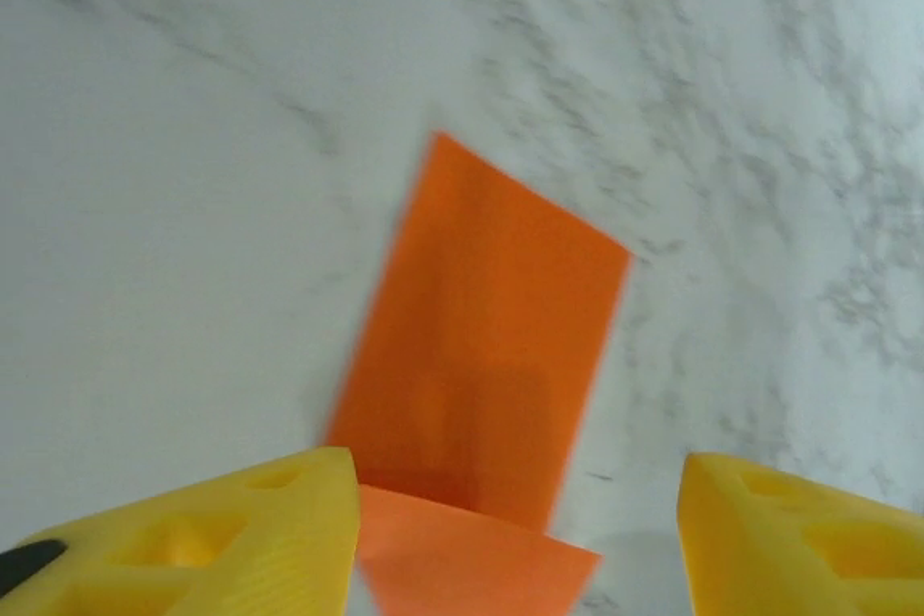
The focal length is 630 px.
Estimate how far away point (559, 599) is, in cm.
21.4
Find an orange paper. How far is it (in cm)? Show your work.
Location: (462, 399)
Edge pixels: (430, 499), (532, 194)
Size in pixels = sqrt((532 - 430)^2 + (499 - 194)^2) = 322 px
Physical size: about 10.0 cm
Distance = focal length * physical size / size in pixels = 630 * 10.0 / 322 = 19.6 cm
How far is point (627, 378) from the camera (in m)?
0.251
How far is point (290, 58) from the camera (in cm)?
14.7
